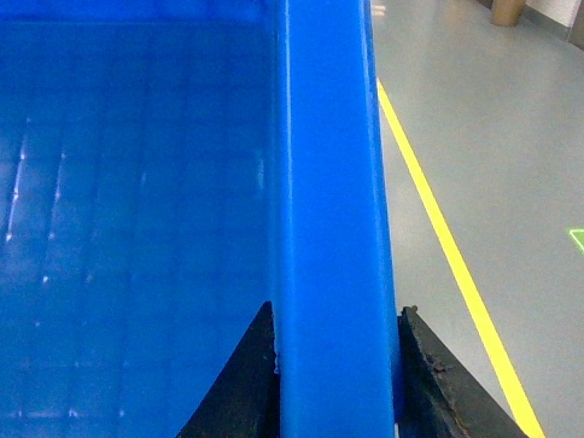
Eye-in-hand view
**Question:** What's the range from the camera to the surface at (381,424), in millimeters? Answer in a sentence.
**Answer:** Relative to the camera, the surface at (381,424) sits at a depth of 71 millimeters.

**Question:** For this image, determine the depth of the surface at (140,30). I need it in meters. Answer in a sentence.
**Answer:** The camera is separated from the surface at (140,30) by 0.266 meters.

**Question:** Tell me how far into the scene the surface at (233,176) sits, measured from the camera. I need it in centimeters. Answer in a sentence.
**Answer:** From the lens, the surface at (233,176) is about 24.8 centimeters away.

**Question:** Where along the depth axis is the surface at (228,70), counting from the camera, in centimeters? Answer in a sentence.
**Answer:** The camera is separated from the surface at (228,70) by 26.4 centimeters.

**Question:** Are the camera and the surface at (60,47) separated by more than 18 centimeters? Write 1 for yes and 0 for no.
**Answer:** 1

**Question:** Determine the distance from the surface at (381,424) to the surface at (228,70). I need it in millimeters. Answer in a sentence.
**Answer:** The segment joining the surface at (381,424) and the surface at (228,70) has a length of 228 millimeters.

